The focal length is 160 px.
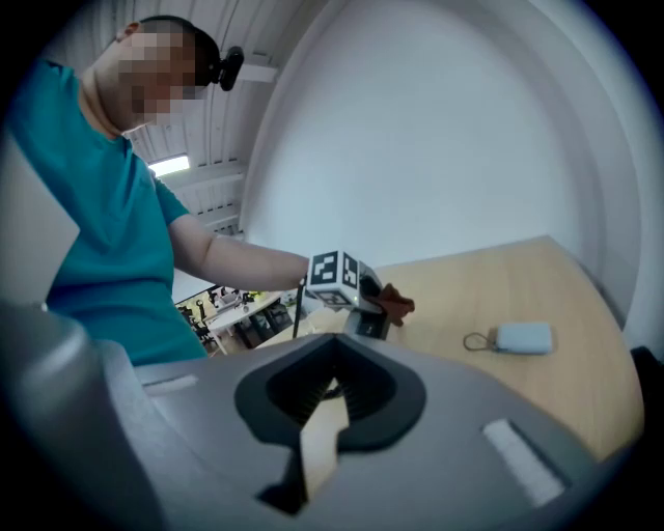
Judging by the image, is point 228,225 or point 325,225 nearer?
point 325,225

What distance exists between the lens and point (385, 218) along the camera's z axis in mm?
908

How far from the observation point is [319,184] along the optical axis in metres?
1.196

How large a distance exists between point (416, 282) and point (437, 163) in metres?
0.559

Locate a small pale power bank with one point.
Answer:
(523, 339)

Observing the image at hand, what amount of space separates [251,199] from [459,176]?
298.6 centimetres

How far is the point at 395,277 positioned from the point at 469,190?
1.765 feet

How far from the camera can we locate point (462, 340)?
258 millimetres

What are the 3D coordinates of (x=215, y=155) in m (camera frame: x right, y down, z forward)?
(-1.727, -1.571, 1.699)

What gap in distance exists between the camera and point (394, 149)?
2.252 feet

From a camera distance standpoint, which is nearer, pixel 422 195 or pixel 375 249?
pixel 422 195

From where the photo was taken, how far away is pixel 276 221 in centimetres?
208.9

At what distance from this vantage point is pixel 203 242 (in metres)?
0.280

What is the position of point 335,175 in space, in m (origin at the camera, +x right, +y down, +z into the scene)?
(0.016, -0.623, 1.044)

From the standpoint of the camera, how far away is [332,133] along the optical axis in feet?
2.936

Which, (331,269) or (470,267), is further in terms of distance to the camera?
(470,267)

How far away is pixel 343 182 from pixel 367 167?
0.723 feet

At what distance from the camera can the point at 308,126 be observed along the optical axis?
1000 mm
